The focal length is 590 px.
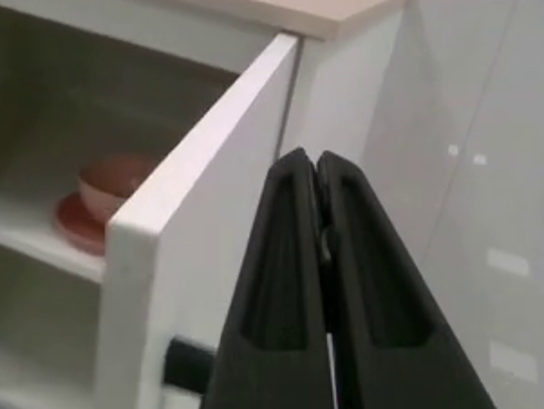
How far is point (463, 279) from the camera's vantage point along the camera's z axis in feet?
3.75

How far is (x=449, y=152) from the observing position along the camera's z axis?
41.16 inches

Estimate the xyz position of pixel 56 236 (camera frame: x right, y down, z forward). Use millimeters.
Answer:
(-291, 42, 800)

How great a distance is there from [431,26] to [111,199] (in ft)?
1.93

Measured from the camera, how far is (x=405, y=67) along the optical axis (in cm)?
100.7

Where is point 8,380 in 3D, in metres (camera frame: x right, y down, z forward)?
(-0.406, 0.271, 0.914)

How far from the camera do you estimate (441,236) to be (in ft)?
3.67

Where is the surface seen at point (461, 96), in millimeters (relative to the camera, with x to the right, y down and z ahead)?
(322, -183, 997)

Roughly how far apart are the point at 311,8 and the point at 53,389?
0.68 metres

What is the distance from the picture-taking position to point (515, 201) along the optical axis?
1045 millimetres

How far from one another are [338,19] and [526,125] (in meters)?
0.57

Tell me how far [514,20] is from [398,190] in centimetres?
35.7

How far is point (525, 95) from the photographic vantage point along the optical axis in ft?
3.15

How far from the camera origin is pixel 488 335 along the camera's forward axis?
1178 millimetres

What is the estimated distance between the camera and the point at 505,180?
1.03 m

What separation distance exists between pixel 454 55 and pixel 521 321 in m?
0.53

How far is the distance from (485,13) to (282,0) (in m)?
0.51

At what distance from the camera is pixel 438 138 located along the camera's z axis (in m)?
1.04
